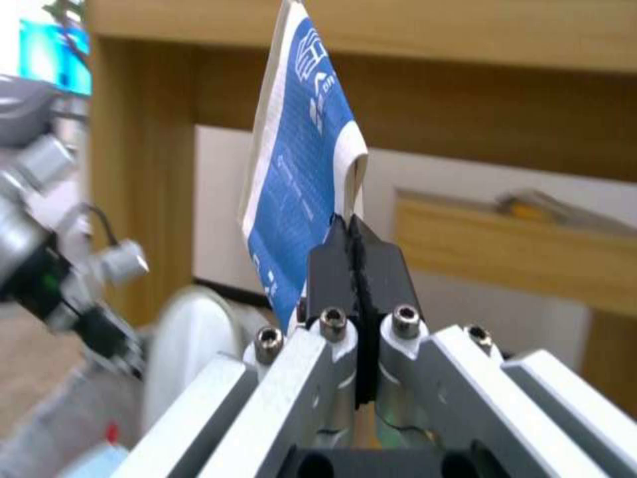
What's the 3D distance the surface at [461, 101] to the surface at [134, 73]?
About 33.2 in
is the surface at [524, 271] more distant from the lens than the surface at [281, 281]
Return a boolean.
True
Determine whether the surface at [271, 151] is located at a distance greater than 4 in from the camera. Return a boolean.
True
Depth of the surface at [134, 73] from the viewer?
About 31.5 in
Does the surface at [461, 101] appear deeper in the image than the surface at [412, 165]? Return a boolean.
False
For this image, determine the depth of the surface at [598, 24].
About 20.3 in
